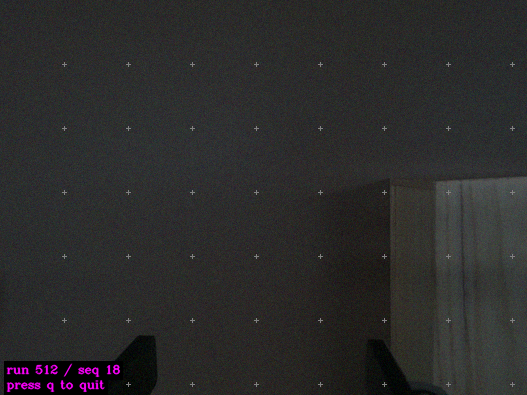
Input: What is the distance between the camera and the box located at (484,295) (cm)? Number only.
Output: 41.1
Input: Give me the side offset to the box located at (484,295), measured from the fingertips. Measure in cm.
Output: right: 24.2
